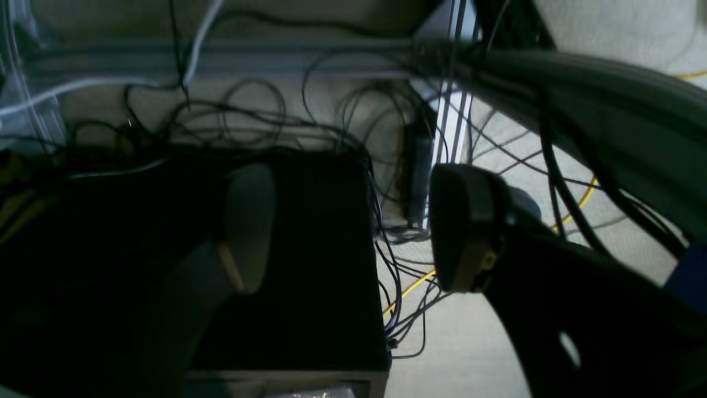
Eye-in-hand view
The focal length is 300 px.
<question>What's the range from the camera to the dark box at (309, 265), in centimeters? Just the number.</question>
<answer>34.8</answer>
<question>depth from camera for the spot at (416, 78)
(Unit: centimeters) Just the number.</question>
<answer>57.8</answer>
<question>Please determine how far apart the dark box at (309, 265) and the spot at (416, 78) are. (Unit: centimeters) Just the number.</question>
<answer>42.2</answer>
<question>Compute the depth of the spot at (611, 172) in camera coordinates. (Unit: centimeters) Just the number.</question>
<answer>20.1</answer>
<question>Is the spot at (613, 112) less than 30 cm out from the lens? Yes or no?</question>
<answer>Yes</answer>
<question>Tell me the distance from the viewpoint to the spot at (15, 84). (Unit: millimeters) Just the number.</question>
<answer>536</answer>
